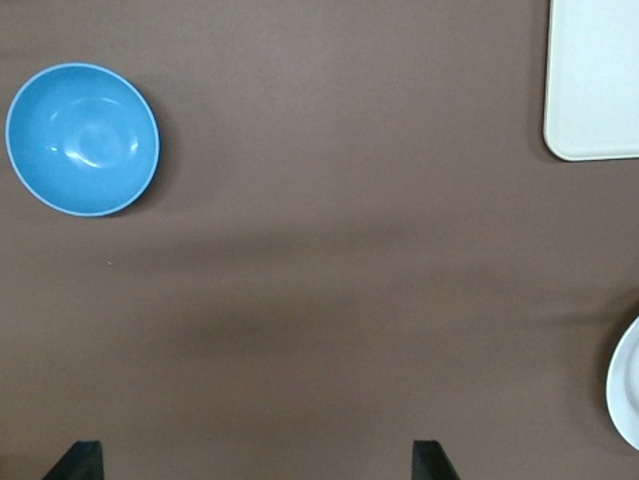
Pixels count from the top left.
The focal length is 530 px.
> Is the camera more than 0.27m away from the spot at pixel [297, 205]? Answer yes or no.
yes
> How long would a straight line from the spot at pixel [37, 76] to the blue bowl @ [84, 141] be? Use a full sentence.
Going straight from the spot at pixel [37, 76] to the blue bowl @ [84, 141] covers 0.072m.
> how far the spot at pixel [297, 205] from the spot at pixel [46, 170]
Use a full sentence.
The straight-line distance between the spot at pixel [297, 205] and the spot at pixel [46, 170] is 0.244m.
> What's the distance to the blue bowl @ [84, 141] from the camera position? Use a full sentence.
In camera coordinates, the blue bowl @ [84, 141] has a depth of 0.497m.
> Identify the one closer to the camera: the spot at pixel [39, 422] or the spot at pixel [46, 170]. Use a full sentence.
Between the spot at pixel [39, 422] and the spot at pixel [46, 170], the one more in the foreground is the spot at pixel [46, 170].
> So is the spot at pixel [590, 365] further from the camera than 0.3m, would you say? Answer yes or no.
yes
